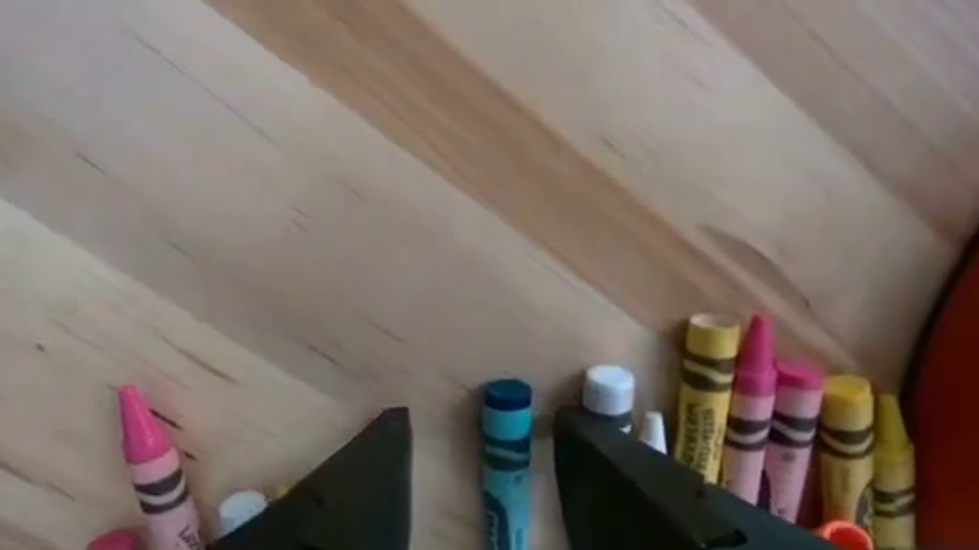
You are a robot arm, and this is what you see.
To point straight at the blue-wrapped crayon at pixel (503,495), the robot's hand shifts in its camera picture down.
